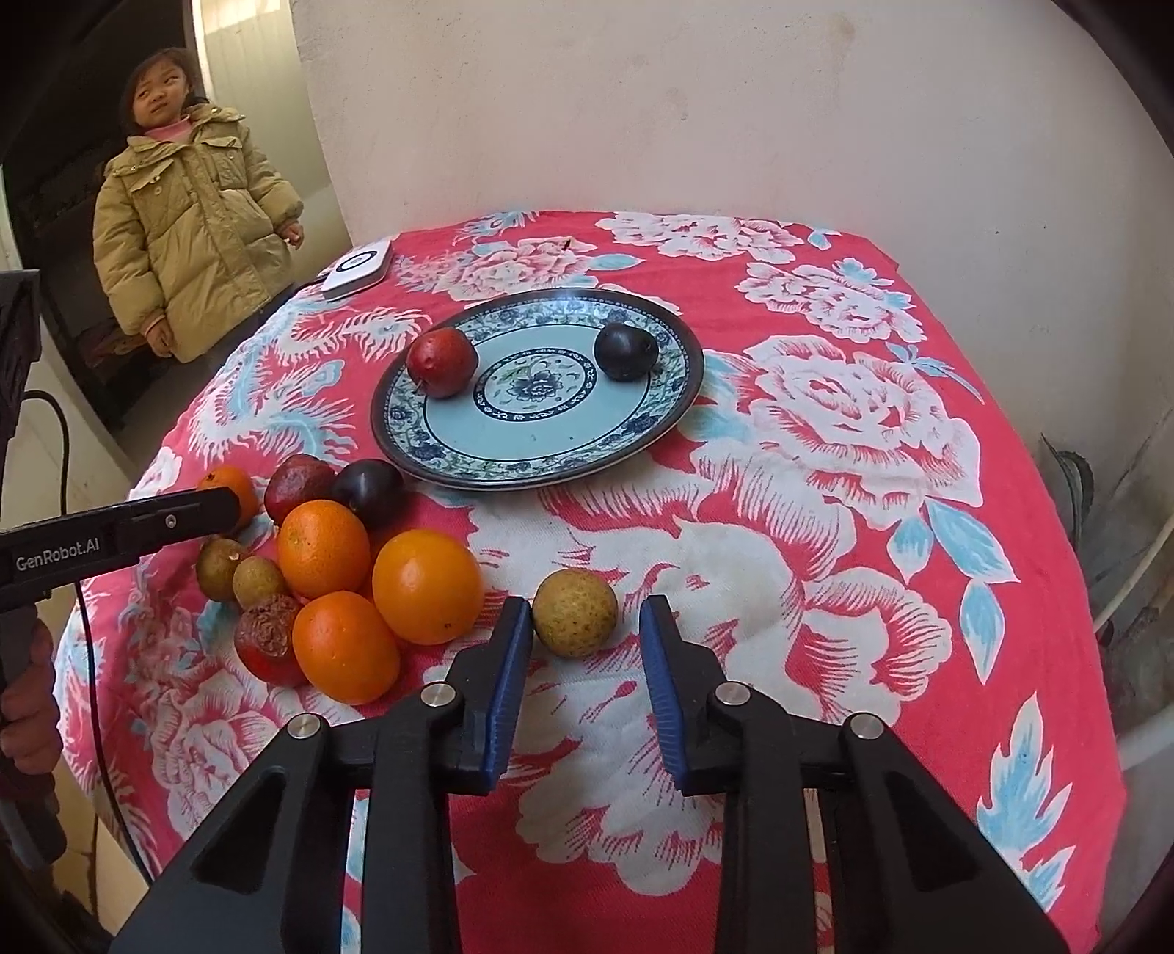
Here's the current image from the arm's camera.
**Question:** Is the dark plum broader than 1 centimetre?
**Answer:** yes

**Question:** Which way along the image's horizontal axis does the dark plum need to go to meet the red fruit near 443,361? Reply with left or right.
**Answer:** left

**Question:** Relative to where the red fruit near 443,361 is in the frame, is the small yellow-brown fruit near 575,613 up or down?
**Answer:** down

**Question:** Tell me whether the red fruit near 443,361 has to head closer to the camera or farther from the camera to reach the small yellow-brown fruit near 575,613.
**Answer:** closer

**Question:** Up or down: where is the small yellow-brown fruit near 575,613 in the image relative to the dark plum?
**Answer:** down

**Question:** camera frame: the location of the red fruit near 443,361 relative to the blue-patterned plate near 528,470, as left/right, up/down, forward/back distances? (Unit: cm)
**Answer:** left 4.1 centimetres, up 4.8 centimetres, forward 2.2 centimetres

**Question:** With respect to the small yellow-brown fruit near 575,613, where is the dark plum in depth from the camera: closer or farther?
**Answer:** farther

